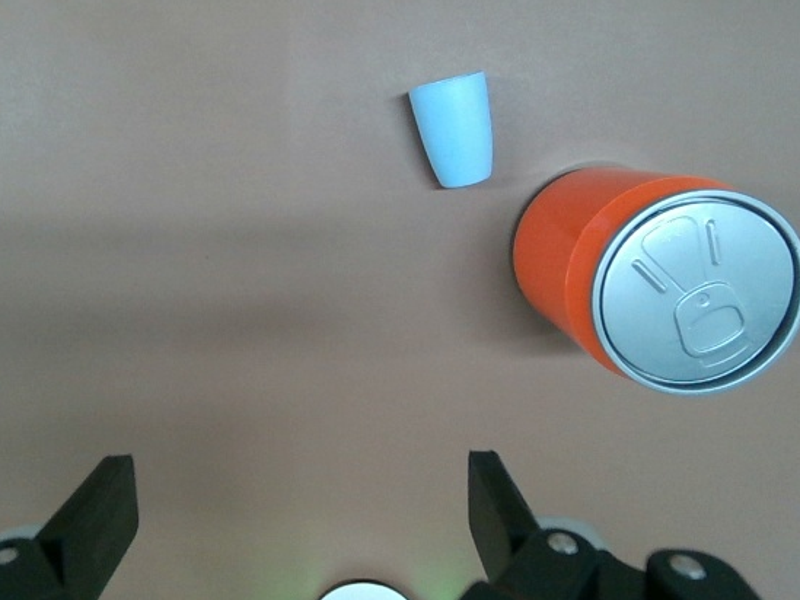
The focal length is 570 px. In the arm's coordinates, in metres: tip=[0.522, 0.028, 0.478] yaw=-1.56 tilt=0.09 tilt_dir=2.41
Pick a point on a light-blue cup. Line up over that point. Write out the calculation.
Light-blue cup: pixel (451, 107)
Where the gripper would land: (352, 230)
Error right in the picture ≈ 0.098 m
Error up in the picture ≈ 0.129 m
Picture right, in the arm's axes = (cos(yaw), sin(yaw)) = (cos(-1.56), sin(-1.56)) = (0.011, -1.000)
Picture up, in the arm's axes = (-sin(yaw), cos(yaw)) = (1.000, 0.011)
Move = error right × picture right + error up × picture up = 0.098 × (0.011, -1.000) + 0.129 × (1.000, 0.011) = (0.130, -0.097) m
New position = tip + move = (0.522, 0.028) + (0.130, -0.097) = (0.652, -0.069) m
Distance to move = √(0.130² + (-0.097)²) = 0.162 m
Already lined up (within 0.02 m)? 0.162 ≥ 0.02, so no
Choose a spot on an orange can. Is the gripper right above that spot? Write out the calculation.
Orange can: pixel (668, 274)
Where the gripper would land: (352, 230)
Error right in the picture ≈ 0.250 m
Error up in the picture ≈ -0.009 m
Picture right, in the arm's axes = (cos(yaw), sin(yaw)) = (cos(-1.56), sin(-1.56)) = (0.011, -1.000)
Picture up, in the arm's axes = (-sin(yaw), cos(yaw)) = (1.000, 0.011)
Move = error right × picture right + error up × picture up = 0.250 × (0.011, -1.000) + (-0.009) × (1.000, 0.011) = (-0.006, -0.250) m
New position = tip + move = (0.522, 0.028) + (-0.006, -0.250) = (0.516, -0.222) m
Distance to move = √((-0.006)² + (-0.250)²) = 0.250 m
Lined up (within 0.02 m)? 0.250 ≥ 0.02, so no
